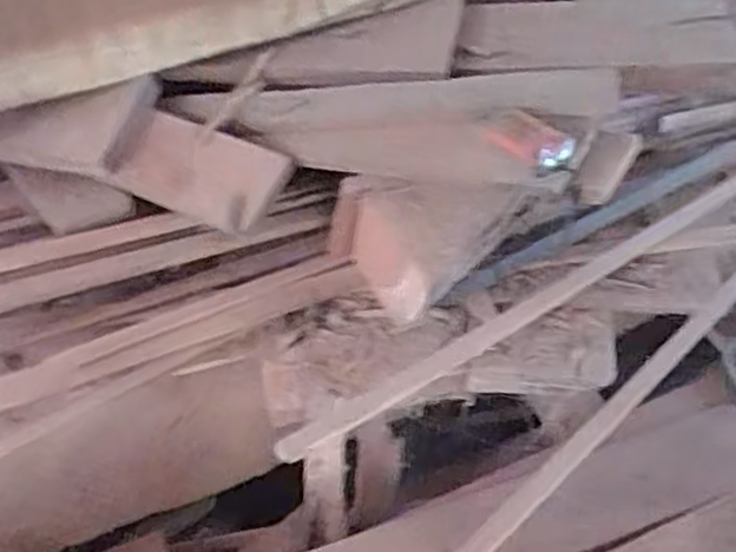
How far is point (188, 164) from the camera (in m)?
1.531
